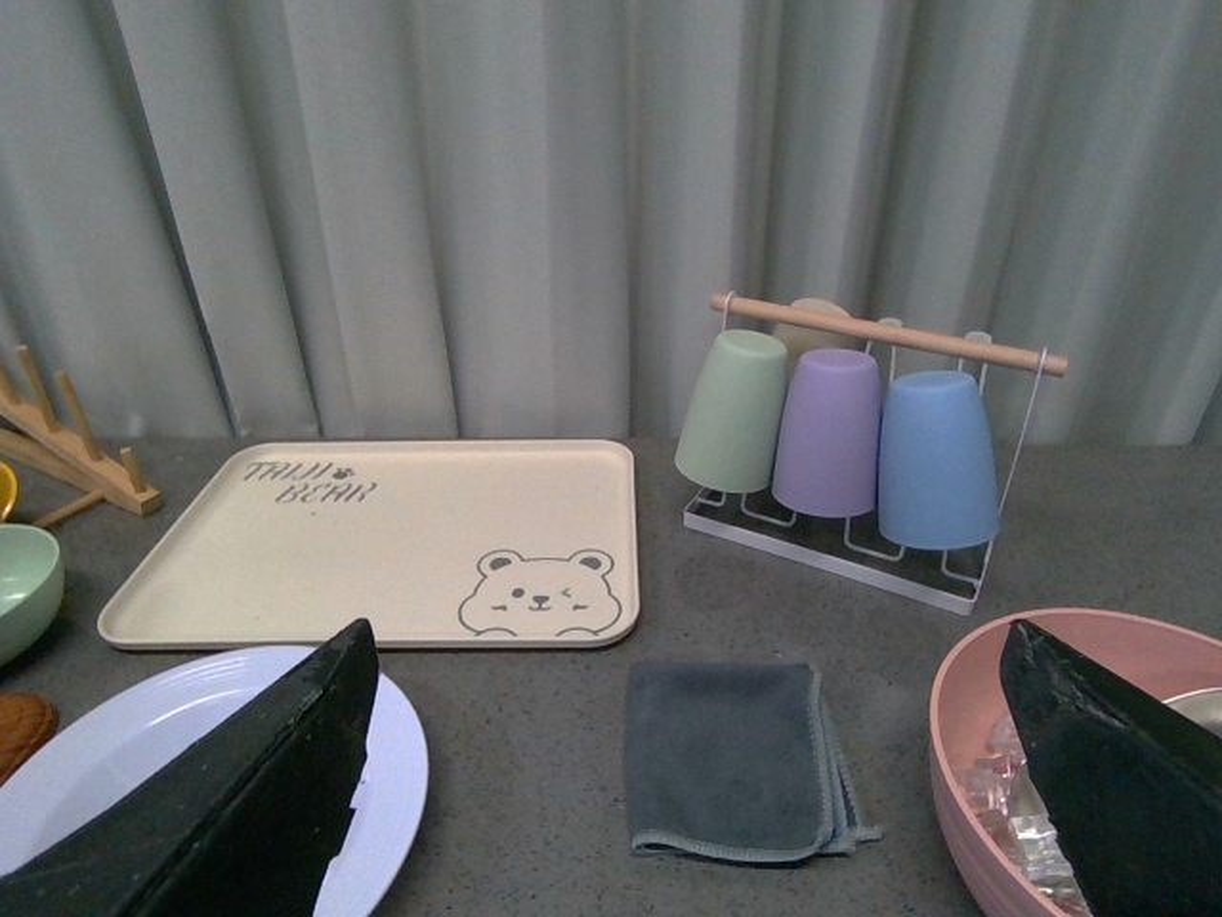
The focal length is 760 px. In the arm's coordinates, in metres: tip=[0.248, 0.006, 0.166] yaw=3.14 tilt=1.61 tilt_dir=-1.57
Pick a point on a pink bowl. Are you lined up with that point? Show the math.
Pink bowl: at (1169, 660)
Where the gripper would land if lowered straight down: below the image
Gap right in the image ≈ 0.274 m
Gap up in the image ≈ 0.221 m
Image right, in the arm's axes = (cos(yaw), sin(yaw)) = (cos(3.14), sin(3.14)) = (-1.000, 0.002)
Image up, in the arm's axes = (-sin(yaw), cos(yaw)) = (-0.002, -1.000)
Move = gap right × image right + gap up × image up = 0.274 × (-1.000, 0.002) + 0.221 × (-0.002, -1.000) = (-0.274, -0.220) m
Target = tip + move = (0.248, 0.006) + (-0.274, -0.220) = (-0.026, -0.214) m
Length of the move = √((-0.274)² + (-0.220)²) = 0.351 m
Lined up (within 0.02 m)? 0.351 ≥ 0.02, so no
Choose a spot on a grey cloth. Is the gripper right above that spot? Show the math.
Grey cloth: at (736, 772)
Where the gripper would land if lowered straight down: below the image
Gap right in the image ≈ 0.052 m
Gap up in the image ≈ 0.215 m
Image right, in the arm's axes = (cos(yaw), sin(yaw)) = (cos(3.14), sin(3.14)) = (-1.000, 0.002)
Image up, in the arm's axes = (-sin(yaw), cos(yaw)) = (-0.002, -1.000)
Move = gap right × image right + gap up × image up = 0.052 × (-1.000, 0.002) + 0.215 × (-0.002, -1.000) = (-0.052, -0.215) m
Target = tip + move = (0.248, 0.006) + (-0.052, -0.215) = (0.196, -0.209) m
Length of the move = √((-0.052)² + (-0.215)²) = 0.221 m
Lined up (within 0.02 m)? 0.221 ≥ 0.02, so no
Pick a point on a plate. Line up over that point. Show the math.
Plate: at (121, 744)
Where the gripper would land if lowered straight down: below the image
Gap right in the image ≈ -0.288 m
Gap up in the image ≈ 0.218 m
Image right, in the arm's axes = (cos(yaw), sin(yaw)) = (cos(3.14), sin(3.14)) = (-1.000, 0.002)
Image up, in the arm's axes = (-sin(yaw), cos(yaw)) = (-0.002, -1.000)
Move = gap right × image right + gap up × image up = -0.288 × (-1.000, 0.002) + 0.218 × (-0.002, -1.000) = (0.288, -0.219) m
Target = tip + move = (0.248, 0.006) + (0.288, -0.219) = (0.536, -0.213) m
Length of the move = √(0.288² + (-0.219)²) = 0.362 m
Lined up to begin with (within 0.02 m)? 0.362 ≥ 0.02, so no
